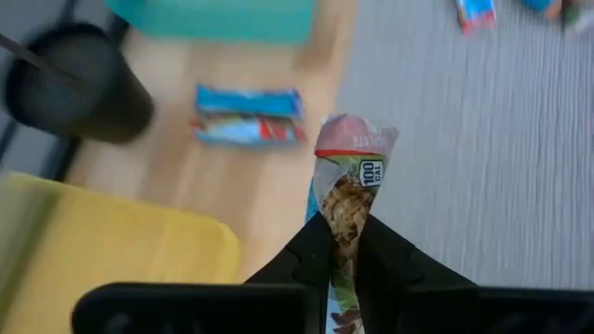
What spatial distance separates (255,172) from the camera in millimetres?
349

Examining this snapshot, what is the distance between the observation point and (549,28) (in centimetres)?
35.8

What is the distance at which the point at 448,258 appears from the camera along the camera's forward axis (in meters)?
0.30

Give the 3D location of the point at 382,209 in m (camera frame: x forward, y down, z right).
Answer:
(0.320, 0.046, 0.091)

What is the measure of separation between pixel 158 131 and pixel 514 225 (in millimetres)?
415

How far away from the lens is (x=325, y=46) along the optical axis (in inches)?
15.17

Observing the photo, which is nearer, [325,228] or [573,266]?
[325,228]

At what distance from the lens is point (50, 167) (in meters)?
0.37

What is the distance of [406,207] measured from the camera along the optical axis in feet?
1.04

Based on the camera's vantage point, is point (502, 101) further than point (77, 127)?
Yes

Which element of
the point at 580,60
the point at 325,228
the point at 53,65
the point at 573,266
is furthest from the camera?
the point at 580,60

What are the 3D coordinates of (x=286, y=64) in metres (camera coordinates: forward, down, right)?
(0.385, -0.130, -0.014)

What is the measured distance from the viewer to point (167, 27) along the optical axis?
1.298ft

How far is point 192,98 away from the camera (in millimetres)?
387

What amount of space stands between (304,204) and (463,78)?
0.24 meters

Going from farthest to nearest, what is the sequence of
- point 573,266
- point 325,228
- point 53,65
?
point 53,65 > point 573,266 > point 325,228

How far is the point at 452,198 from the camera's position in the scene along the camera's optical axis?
1.033 ft

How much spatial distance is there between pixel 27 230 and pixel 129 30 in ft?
0.95

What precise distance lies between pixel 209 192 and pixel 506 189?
1.060 feet

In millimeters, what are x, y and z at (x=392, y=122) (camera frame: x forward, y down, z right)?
(346, -51, 110)

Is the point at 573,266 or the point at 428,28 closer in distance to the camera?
the point at 573,266

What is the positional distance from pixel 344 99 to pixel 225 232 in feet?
0.68

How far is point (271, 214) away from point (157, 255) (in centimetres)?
13.5
